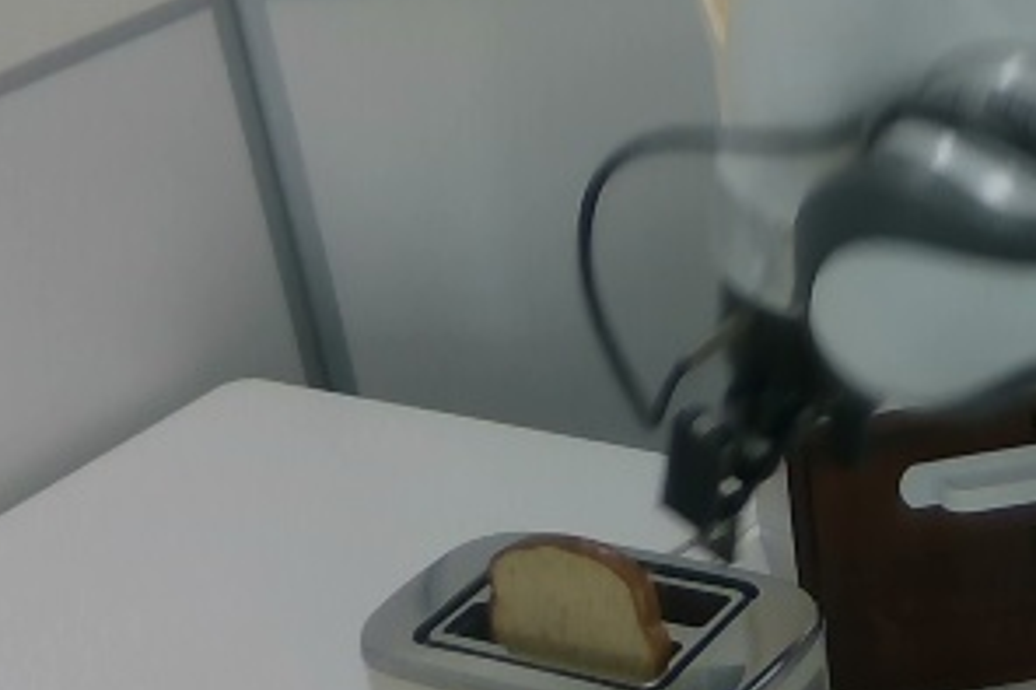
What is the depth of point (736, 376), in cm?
93.8
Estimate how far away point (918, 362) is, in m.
0.733
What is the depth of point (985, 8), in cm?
76.3
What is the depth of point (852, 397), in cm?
99.1
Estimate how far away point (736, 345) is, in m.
0.925
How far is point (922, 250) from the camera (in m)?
0.711
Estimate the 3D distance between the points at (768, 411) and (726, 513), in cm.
5.6
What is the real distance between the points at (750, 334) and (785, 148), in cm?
11.0
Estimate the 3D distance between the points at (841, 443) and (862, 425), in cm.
2.4
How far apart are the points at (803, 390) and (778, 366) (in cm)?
1.7
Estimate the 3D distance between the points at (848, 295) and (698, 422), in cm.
21.5
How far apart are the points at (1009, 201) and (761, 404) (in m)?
0.251
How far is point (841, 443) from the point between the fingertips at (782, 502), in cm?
4.4
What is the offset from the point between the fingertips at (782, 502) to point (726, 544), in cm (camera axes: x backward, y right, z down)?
4.0, -2.5, 2.2
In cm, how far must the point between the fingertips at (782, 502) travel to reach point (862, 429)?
5.3
